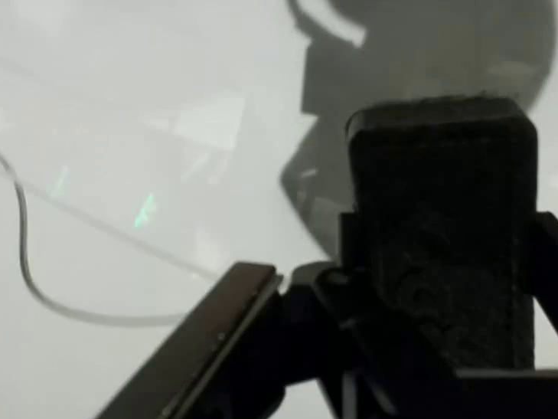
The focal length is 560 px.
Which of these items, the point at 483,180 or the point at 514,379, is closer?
the point at 514,379

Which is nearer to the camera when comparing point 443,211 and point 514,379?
point 514,379

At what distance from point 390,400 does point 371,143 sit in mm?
87

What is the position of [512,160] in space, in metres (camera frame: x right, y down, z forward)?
(0.066, -0.014, 0.152)

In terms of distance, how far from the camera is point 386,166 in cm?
15.6

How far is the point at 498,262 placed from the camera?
15.6cm

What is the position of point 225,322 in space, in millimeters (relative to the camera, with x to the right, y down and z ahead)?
(-10, 21, 108)

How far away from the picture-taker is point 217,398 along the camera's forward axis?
9.5cm

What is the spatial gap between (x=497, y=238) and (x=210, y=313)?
0.088 m

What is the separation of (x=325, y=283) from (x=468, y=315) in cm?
6.3

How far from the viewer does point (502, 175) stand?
15.3 cm

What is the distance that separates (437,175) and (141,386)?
0.322 feet

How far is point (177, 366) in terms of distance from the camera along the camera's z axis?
0.097m

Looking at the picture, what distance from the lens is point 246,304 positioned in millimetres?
113

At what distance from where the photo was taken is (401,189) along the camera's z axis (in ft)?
0.515

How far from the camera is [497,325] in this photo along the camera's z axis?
160mm

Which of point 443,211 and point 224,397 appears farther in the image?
point 443,211

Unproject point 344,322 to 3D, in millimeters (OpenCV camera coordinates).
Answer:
(12, 20, 101)

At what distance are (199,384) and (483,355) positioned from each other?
10.3 cm

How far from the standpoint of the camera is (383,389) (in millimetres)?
84

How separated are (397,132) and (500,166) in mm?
31
